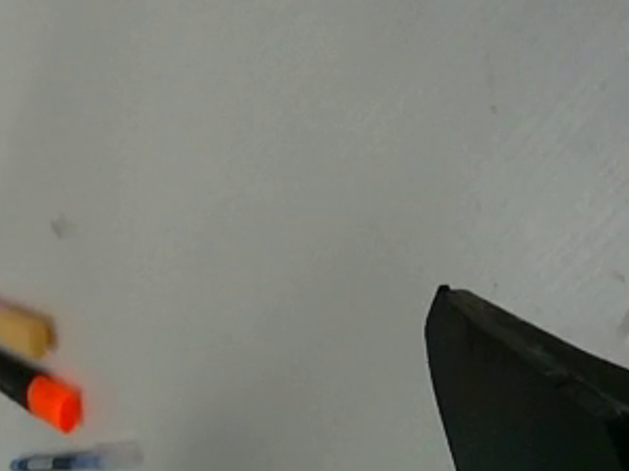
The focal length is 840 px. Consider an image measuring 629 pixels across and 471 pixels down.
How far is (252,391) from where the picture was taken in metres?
0.398

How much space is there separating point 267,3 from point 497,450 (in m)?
0.254

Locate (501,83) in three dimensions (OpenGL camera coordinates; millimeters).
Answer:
(61, 51, -290)

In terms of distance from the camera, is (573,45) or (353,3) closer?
(573,45)

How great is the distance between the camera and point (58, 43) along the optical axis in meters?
0.427

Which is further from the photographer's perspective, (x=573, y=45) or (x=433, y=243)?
(x=433, y=243)

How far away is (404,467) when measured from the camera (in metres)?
0.353

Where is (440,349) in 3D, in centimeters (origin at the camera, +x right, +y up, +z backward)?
(2.1, -2.0, -15.0)

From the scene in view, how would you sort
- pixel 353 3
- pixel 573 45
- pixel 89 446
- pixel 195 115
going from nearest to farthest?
pixel 573 45 < pixel 353 3 < pixel 195 115 < pixel 89 446

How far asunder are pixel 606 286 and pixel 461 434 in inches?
6.42

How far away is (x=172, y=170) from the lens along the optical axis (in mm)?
396

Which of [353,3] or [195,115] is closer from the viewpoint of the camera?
[353,3]

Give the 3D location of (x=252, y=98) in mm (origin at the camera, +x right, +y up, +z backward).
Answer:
(-27, 59, -356)

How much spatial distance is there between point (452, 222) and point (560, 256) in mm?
39

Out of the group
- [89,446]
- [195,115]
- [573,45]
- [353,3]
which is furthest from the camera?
[89,446]

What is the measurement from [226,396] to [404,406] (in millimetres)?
101

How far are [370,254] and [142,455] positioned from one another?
206 millimetres

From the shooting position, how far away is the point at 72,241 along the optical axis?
18.04 inches

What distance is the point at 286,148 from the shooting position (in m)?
0.352

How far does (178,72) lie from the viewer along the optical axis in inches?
14.89

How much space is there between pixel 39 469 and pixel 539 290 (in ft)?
1.194

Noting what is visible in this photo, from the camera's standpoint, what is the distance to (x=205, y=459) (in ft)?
1.407

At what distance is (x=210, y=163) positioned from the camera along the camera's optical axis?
38.0cm
